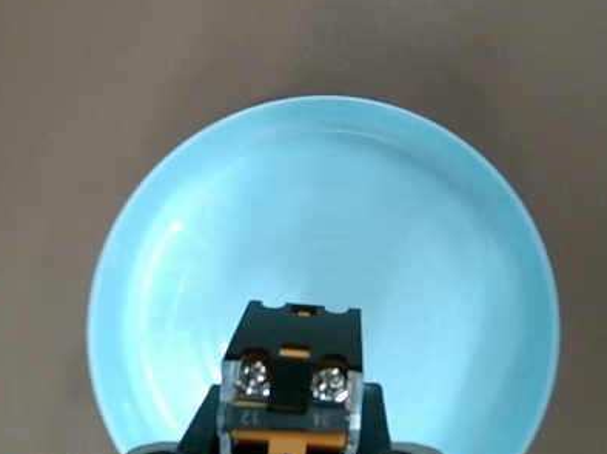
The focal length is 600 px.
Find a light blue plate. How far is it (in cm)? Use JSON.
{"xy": [336, 202], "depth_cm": 25.0}
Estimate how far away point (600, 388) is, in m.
0.260
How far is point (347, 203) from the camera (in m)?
0.251
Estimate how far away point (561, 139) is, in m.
0.263
